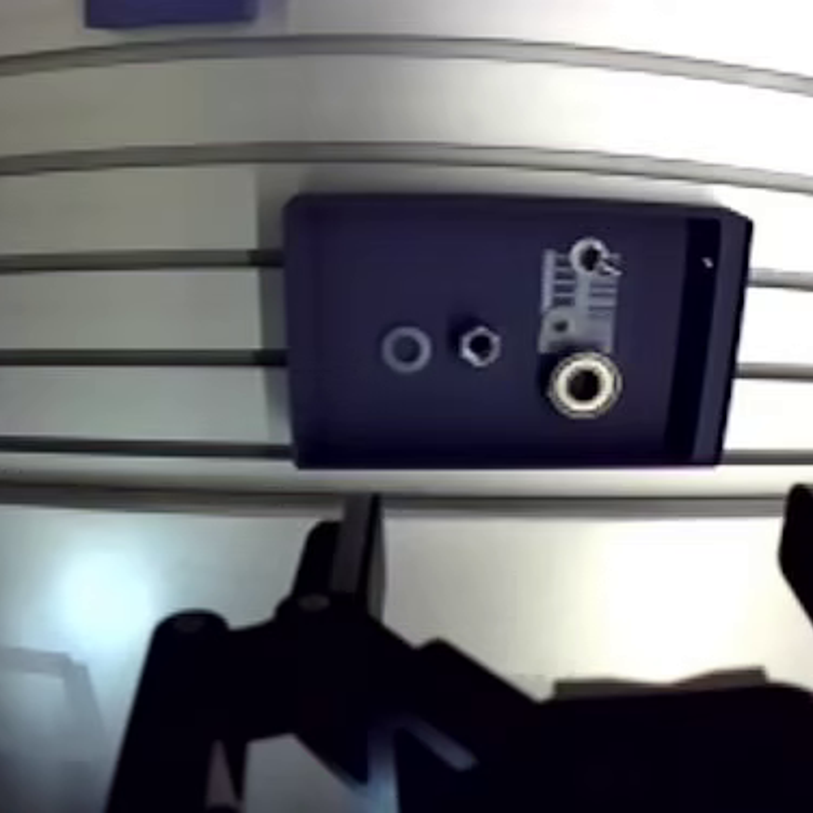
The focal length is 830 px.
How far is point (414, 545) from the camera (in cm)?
43.4
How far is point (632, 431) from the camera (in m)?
0.414
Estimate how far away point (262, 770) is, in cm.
51.1
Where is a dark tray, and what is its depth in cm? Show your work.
Position in the image: (437, 267)
Edges: (288, 331), (736, 331)
Size in the image = 736 − 288 = 448 px
Actual size ≈ 20.7 cm
Depth = focal length × actual size / size in the image = 830 × 20.7 / 448 = 38.4 cm
